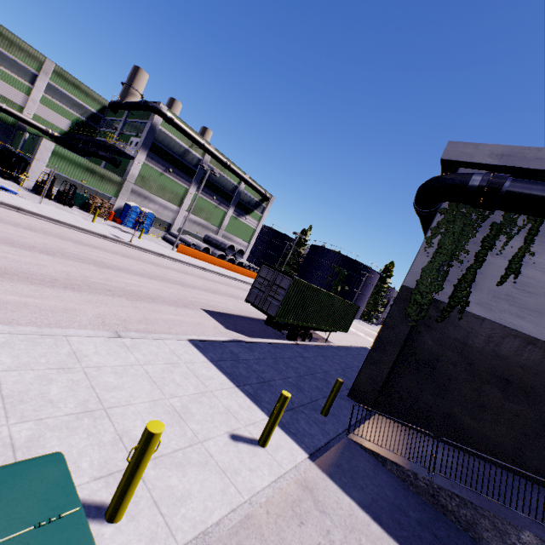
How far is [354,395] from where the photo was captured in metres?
10.7

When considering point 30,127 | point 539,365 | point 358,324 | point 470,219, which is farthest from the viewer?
point 358,324

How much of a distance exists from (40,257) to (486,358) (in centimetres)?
1693

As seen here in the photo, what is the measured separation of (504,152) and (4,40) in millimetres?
51395

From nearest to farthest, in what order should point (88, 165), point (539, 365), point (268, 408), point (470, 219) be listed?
point (268, 408)
point (539, 365)
point (470, 219)
point (88, 165)

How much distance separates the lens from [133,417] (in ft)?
15.8

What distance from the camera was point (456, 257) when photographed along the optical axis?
32.3 ft

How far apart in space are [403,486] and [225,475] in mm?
4862

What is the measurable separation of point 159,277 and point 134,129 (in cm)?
2812

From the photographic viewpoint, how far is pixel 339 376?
12.9 m

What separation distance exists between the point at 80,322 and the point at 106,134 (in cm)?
4325

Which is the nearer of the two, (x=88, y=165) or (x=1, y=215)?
(x=1, y=215)

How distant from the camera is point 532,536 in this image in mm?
5477

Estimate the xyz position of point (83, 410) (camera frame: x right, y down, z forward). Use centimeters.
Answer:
(-309, 227, 446)

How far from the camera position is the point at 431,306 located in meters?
10.4

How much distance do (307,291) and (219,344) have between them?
263 inches

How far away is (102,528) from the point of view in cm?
306

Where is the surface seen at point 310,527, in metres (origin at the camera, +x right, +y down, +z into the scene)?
(0.60, 4.07, 4.35)

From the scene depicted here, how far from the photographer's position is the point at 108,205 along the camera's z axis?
32.2 m

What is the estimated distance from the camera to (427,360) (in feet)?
33.0

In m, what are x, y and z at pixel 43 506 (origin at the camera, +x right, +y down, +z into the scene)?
(-1.76, 1.80, 2.10)

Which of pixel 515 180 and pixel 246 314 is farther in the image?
pixel 246 314

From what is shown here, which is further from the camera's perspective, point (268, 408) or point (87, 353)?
point (268, 408)
